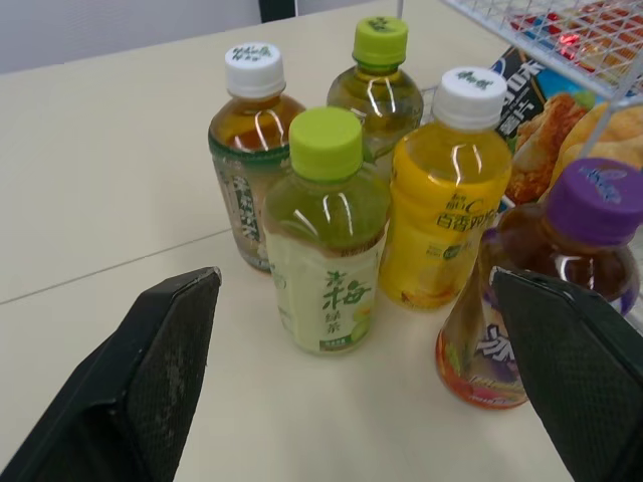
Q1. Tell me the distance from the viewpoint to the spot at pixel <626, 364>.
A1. 6.0 centimetres.

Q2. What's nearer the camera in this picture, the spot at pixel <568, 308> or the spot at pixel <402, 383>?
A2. The spot at pixel <568, 308>.

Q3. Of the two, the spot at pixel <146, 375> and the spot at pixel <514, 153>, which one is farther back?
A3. The spot at pixel <514, 153>.

